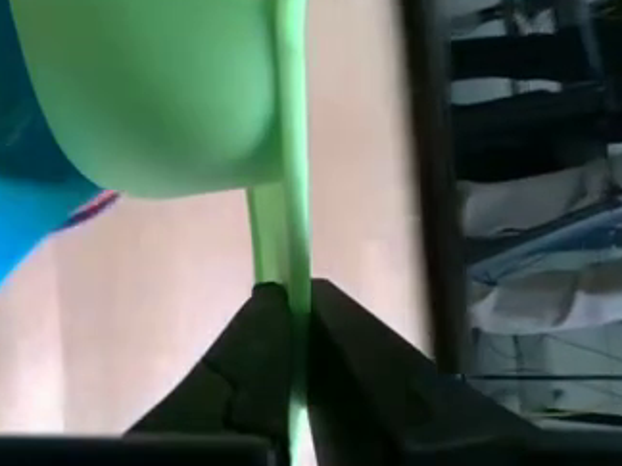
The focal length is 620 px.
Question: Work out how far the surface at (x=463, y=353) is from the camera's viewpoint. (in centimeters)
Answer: 38.4 cm

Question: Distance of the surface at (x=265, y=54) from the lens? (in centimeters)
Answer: 8.2 cm

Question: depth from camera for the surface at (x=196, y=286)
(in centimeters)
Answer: 22.6 cm

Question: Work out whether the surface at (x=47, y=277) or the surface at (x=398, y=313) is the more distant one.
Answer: the surface at (x=398, y=313)

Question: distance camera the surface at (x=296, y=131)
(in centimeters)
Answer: 8.7 cm

